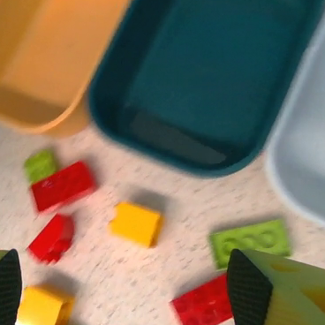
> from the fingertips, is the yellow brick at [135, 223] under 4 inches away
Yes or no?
No
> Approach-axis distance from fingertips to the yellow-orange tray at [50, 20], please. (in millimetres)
398 millimetres along the approach axis.
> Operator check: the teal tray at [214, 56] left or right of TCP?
Pretty sure it's right.
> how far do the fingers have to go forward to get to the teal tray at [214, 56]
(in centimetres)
29.8 centimetres along the approach axis.
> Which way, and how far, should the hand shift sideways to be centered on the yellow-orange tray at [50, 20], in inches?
Should be 3.6 inches left.
